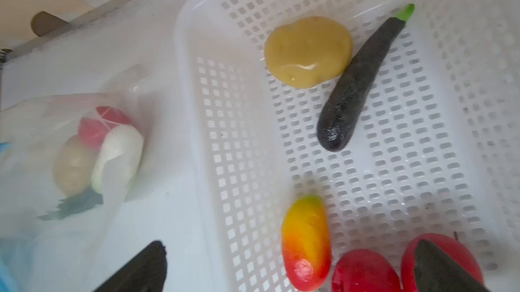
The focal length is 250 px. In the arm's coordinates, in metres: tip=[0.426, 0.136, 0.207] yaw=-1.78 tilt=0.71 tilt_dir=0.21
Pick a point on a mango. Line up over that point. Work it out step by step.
Mango: pixel (305, 241)
Where the gripper would land: (345, 193)
Gap right in the image ≈ -0.035 m
Gap up in the image ≈ -0.038 m
Image right, in the arm's axes = (cos(yaw), sin(yaw)) = (cos(-1.78), sin(-1.78)) = (-0.208, -0.978)
Image up, in the arm's axes = (-sin(yaw), cos(yaw)) = (0.978, -0.208)
Move = gap right · image right + gap up · image up = -0.035 · (-0.208, -0.978) + (-0.038) · (0.978, -0.208) = (-0.030, 0.042) m
Target = tip + move = (0.426, 0.136) + (-0.030, 0.042) = (0.396, 0.178) m
Length of the move = √((-0.030)² + 0.042²) = 0.052 m
Lined up to begin with (within 0.02 m)? 0.052 ≥ 0.02, so no
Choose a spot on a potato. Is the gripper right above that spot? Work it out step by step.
Potato: pixel (306, 52)
Where the gripper would land: (345, 193)
Gap right in the image ≈ -0.026 m
Gap up in the image ≈ 0.132 m
Image right, in the arm's axes = (cos(yaw), sin(yaw)) = (cos(-1.78), sin(-1.78)) = (-0.208, -0.978)
Image up, in the arm's axes = (-sin(yaw), cos(yaw)) = (0.978, -0.208)
Move = gap right · image right + gap up · image up = -0.026 · (-0.208, -0.978) + 0.132 · (0.978, -0.208) = (0.135, -0.002) m
Target = tip + move = (0.426, 0.136) + (0.135, -0.002) = (0.561, 0.134) m
Length of the move = √(0.135² + (-0.002)²) = 0.135 m
Lined up (within 0.02 m)? 0.135 ≥ 0.02, so no
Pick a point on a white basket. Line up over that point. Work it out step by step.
White basket: pixel (503, 91)
Where the gripper would land: (345, 193)
Gap right in the image ≈ 0.122 m
Gap up in the image ≈ 0.078 m
Image right, in the arm's axes = (cos(yaw), sin(yaw)) = (cos(-1.78), sin(-1.78)) = (-0.208, -0.978)
Image up, in the arm's axes = (-sin(yaw), cos(yaw)) = (0.978, -0.208)
Move = gap right · image right + gap up · image up = 0.122 · (-0.208, -0.978) + 0.078 · (0.978, -0.208) = (0.051, -0.136) m
Target = tip + move = (0.426, 0.136) + (0.051, -0.136) = (0.477, 0.000) m
Length of the move = √(0.051² + (-0.136)²) = 0.145 m
Lined up to begin with (within 0.02 m)? 0.145 ≥ 0.02, so no
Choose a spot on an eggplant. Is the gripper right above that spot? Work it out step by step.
Eggplant: pixel (356, 91)
Where the gripper would land: (345, 193)
Gap right in the image ≈ 0.019 m
Gap up in the image ≈ 0.095 m
Image right, in the arm's axes = (cos(yaw), sin(yaw)) = (cos(-1.78), sin(-1.78)) = (-0.208, -0.978)
Image up, in the arm's axes = (-sin(yaw), cos(yaw)) = (0.978, -0.208)
Move = gap right · image right + gap up · image up = 0.019 · (-0.208, -0.978) + 0.095 · (0.978, -0.208) = (0.089, -0.038) m
Target = tip + move = (0.426, 0.136) + (0.089, -0.038) = (0.515, 0.098) m
Length of the move = √(0.089² + (-0.038)²) = 0.097 m
Lined up (within 0.02 m)? 0.097 ≥ 0.02, so no
